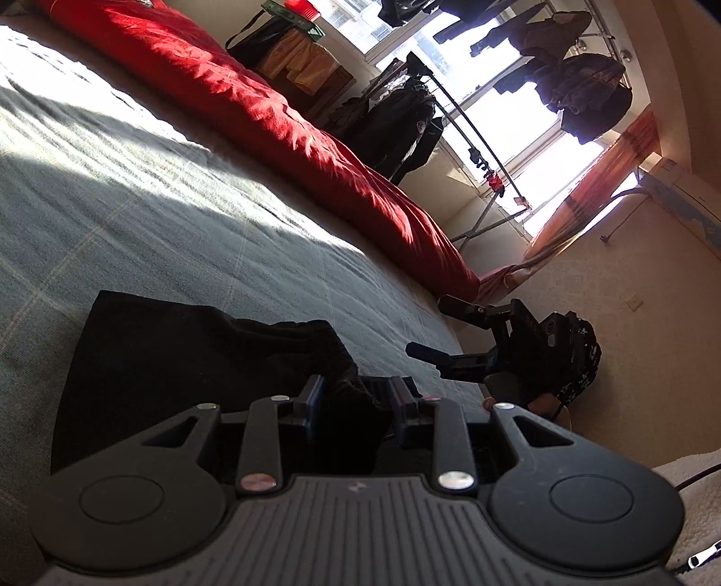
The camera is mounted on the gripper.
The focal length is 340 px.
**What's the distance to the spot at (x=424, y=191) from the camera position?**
Roughly 268 cm.

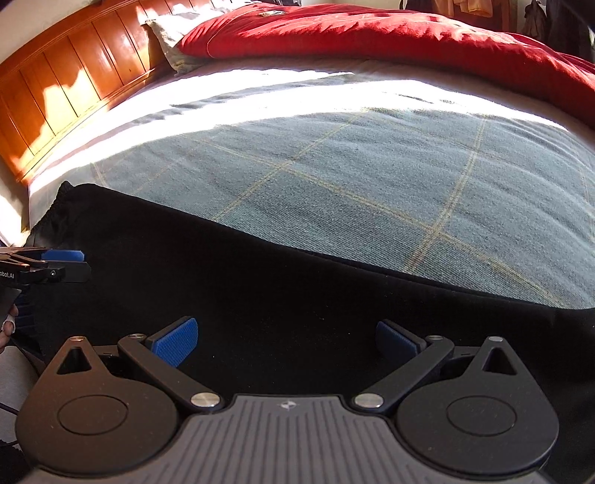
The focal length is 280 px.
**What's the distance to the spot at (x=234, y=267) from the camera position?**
Roughly 20 cm.

